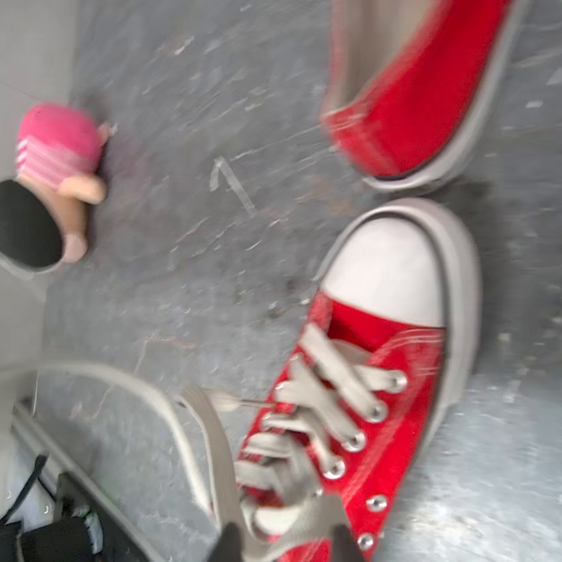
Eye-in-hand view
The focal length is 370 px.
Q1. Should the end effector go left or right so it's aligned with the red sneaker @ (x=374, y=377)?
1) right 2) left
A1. 1

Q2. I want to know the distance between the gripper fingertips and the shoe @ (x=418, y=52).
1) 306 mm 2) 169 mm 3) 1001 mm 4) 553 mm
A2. 2

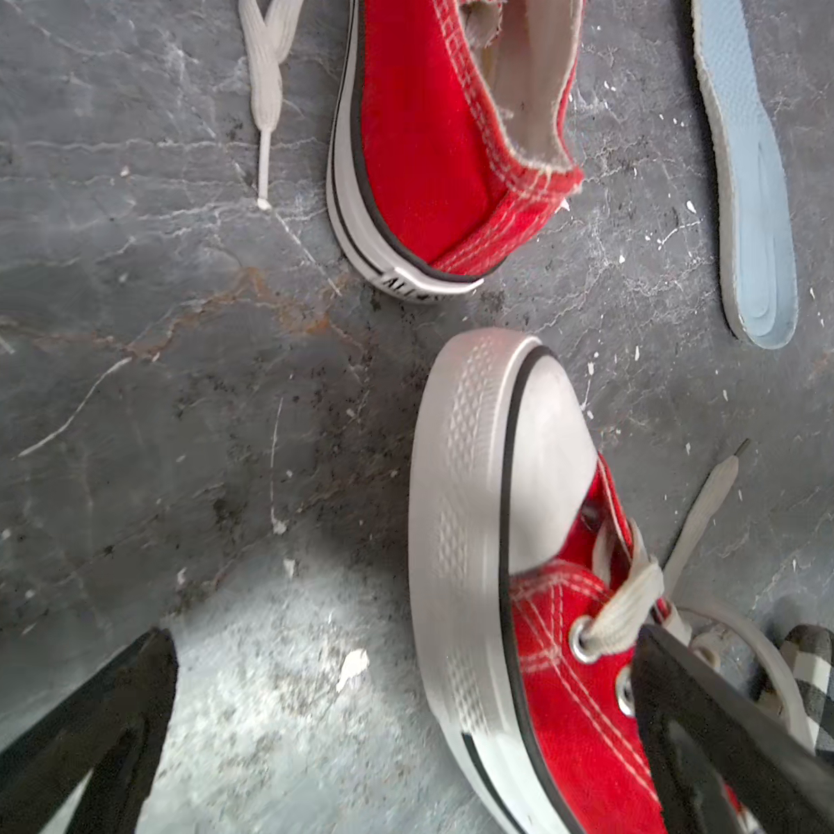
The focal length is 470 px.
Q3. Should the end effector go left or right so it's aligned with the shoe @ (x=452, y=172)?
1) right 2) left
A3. 1

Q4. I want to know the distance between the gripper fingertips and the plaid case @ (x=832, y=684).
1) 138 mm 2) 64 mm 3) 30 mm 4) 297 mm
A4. 4

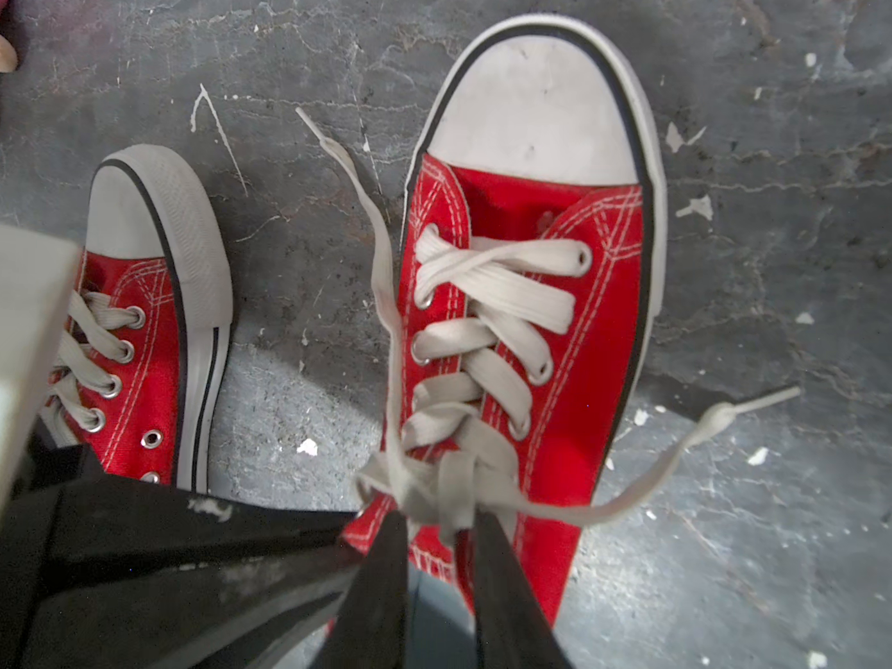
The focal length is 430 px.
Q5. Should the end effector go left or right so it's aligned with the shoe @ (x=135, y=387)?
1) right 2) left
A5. 2

